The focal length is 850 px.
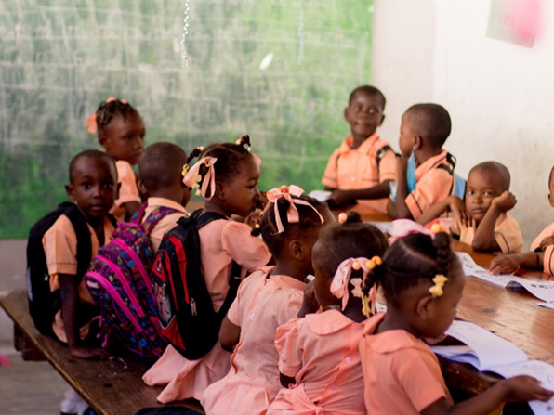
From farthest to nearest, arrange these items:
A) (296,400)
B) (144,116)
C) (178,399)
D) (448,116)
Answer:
1. (144,116)
2. (448,116)
3. (178,399)
4. (296,400)

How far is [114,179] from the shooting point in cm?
372

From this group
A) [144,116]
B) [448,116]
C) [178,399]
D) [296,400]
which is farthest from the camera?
[144,116]

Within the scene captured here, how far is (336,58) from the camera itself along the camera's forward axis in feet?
19.4

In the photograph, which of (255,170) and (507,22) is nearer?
(255,170)

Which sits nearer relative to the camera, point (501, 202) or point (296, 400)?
point (296, 400)

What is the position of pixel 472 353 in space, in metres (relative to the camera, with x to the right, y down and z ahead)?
(0.49, 0.36, 2.12)

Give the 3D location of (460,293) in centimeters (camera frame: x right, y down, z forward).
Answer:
(42, 20, 196)

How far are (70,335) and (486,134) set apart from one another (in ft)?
8.71

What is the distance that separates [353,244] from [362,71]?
156 inches

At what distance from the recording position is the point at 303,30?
5.82 meters

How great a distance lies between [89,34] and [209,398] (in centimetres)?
335

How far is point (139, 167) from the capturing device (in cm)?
350

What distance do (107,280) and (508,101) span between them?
2545mm

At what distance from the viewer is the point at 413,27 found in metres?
5.61

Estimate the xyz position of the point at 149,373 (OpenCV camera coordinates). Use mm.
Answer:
(-473, 615, 3134)

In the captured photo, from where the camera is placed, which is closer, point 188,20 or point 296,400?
point 296,400

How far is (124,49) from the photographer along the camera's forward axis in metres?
5.43

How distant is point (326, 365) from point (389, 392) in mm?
252

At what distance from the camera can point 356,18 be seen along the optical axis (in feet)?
19.4

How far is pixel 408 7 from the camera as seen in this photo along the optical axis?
5.65 m

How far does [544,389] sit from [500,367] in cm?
22

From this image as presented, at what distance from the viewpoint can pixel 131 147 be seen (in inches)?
182
